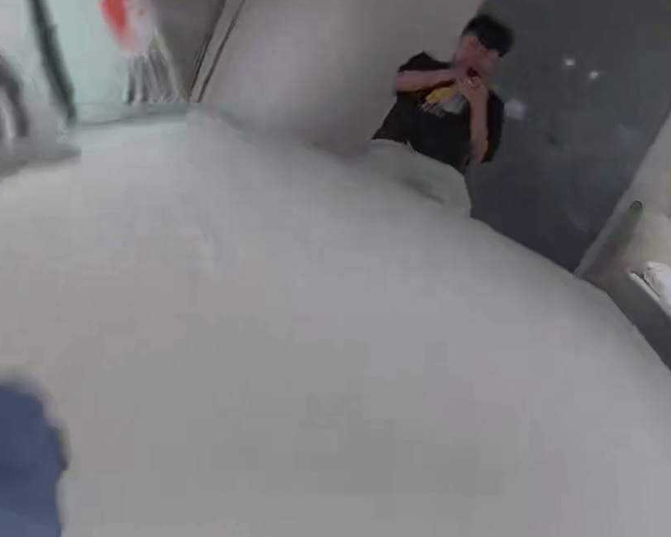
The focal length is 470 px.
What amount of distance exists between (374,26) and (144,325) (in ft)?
8.837

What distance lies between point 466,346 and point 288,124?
8.176 ft

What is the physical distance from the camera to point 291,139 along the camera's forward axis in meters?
1.361

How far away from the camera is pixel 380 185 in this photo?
1293mm

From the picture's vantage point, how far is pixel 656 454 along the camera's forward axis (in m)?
0.580

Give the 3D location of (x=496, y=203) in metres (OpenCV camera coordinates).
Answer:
(1.065, -0.464, 3.020)

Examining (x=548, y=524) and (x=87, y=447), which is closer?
(x=87, y=447)

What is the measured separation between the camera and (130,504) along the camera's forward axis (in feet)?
0.790

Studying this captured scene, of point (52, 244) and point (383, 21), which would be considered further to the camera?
point (383, 21)

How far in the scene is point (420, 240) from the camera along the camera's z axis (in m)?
0.963

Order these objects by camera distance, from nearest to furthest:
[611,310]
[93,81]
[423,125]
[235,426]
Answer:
1. [235,426]
2. [93,81]
3. [611,310]
4. [423,125]

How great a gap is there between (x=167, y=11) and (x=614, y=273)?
309.5cm

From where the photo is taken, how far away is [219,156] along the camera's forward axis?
3.060 feet

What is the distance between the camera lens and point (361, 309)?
1.905ft

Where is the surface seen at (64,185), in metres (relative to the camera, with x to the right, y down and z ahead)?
(-0.365, -0.128, 0.571)

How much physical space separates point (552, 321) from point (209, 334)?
2.446ft

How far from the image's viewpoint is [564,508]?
387mm

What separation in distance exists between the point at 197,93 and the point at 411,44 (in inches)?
52.26

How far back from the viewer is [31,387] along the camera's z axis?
11.12 inches

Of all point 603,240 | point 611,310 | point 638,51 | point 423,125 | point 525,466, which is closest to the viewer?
point 525,466

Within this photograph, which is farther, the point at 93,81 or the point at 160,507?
the point at 93,81

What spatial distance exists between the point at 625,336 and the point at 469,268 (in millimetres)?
577

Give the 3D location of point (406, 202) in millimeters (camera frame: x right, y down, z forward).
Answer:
(185, -179, 1234)
